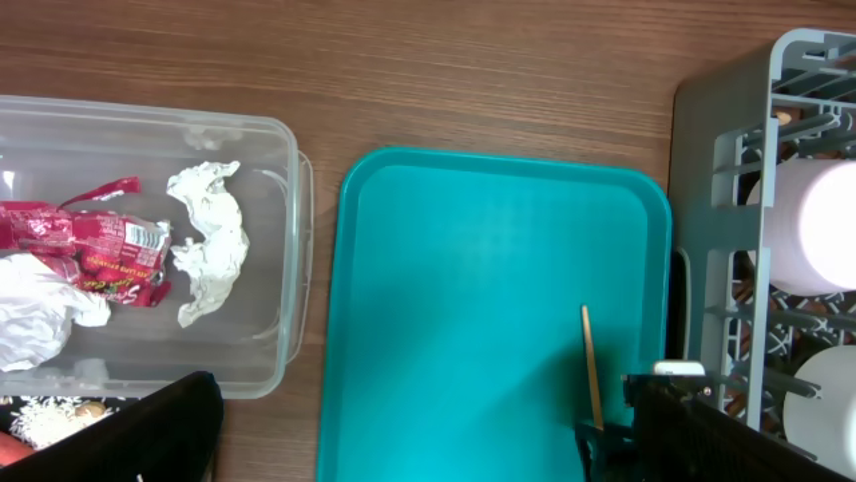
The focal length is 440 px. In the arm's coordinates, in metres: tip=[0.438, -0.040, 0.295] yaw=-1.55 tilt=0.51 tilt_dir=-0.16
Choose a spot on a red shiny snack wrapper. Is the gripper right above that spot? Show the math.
Red shiny snack wrapper: pixel (82, 241)
Going straight down, the gripper lands at: (393, 294)
Gap right in the picture ~ -0.250 m
Gap up in the picture ~ 0.042 m
Picture right, in the arm's axes = (cos(yaw), sin(yaw)) = (cos(-1.55), sin(-1.55)) = (0.021, -1.000)
Picture up, in the arm's axes = (-sin(yaw), cos(yaw)) = (1.000, 0.021)
Move = gap right * picture right + gap up * picture up = -0.250 * (0.021, -1.000) + 0.042 * (1.000, 0.021) = (0.037, 0.251) m
Goal = tip + move = (0.438, -0.040) + (0.037, 0.251) = (0.475, 0.211) m
Distance to move = sqrt(0.037**2 + 0.251**2) = 0.254 m
Lined up (within 0.02 m)? 0.254 >= 0.02, so no
